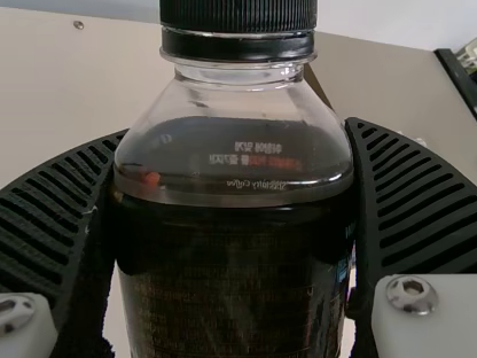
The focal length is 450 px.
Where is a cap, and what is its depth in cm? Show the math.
Position in the image: (248, 20)
Edges: (161, 18), (315, 18)
Span in the image = 315 − 161 = 154 px
True span ≈ 3.6 cm
Depth = focal length × true span / span in the image = 450 × 3.6 / 154 = 10.5 cm
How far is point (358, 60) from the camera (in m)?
1.18
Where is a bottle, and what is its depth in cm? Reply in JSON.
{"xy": [231, 215], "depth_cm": 9.0}
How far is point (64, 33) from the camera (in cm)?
60.5
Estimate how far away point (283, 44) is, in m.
0.10
